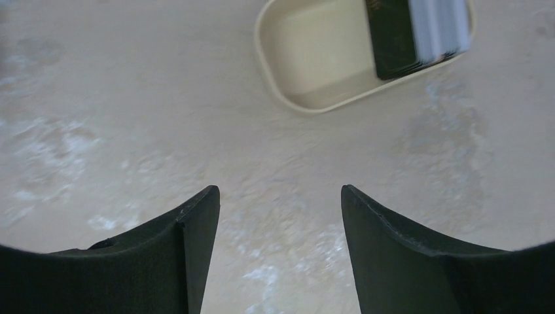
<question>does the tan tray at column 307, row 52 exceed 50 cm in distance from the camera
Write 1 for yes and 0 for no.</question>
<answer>0</answer>
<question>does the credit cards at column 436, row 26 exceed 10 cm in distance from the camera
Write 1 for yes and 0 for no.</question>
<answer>1</answer>
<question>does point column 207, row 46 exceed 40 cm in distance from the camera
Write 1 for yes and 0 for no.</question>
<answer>0</answer>
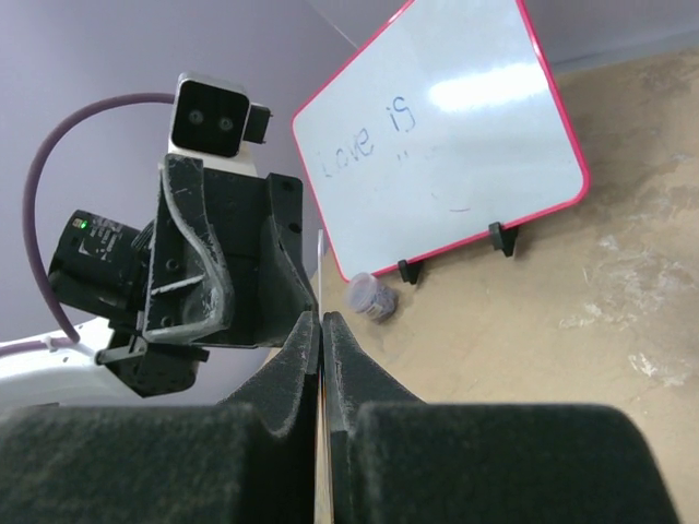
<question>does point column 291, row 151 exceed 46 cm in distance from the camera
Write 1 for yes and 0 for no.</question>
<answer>1</answer>
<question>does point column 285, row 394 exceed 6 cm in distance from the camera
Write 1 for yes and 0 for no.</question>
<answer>1</answer>
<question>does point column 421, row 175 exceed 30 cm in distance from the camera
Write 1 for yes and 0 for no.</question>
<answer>1</answer>
